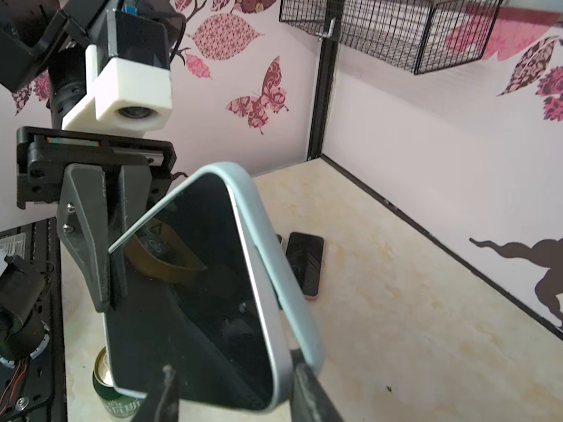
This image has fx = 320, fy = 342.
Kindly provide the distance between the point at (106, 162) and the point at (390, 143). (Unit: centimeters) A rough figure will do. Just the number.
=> 72
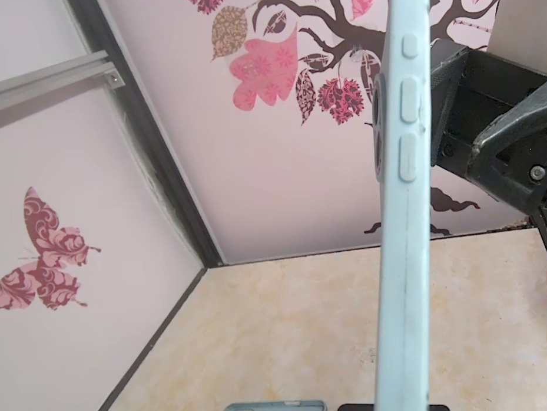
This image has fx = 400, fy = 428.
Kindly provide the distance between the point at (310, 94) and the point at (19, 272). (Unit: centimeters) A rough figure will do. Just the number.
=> 52
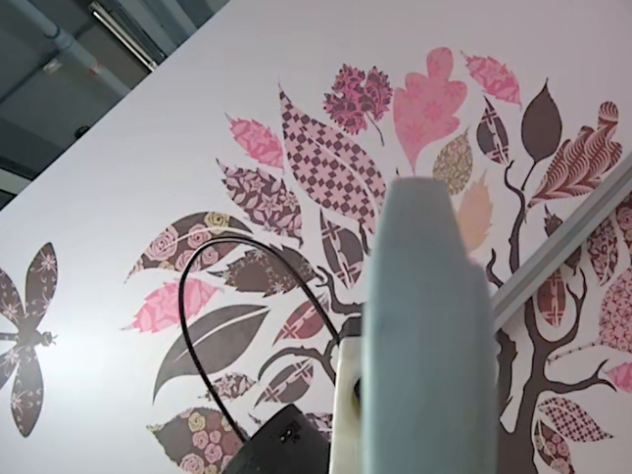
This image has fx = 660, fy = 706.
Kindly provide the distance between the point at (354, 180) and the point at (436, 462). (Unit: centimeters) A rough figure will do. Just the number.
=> 76
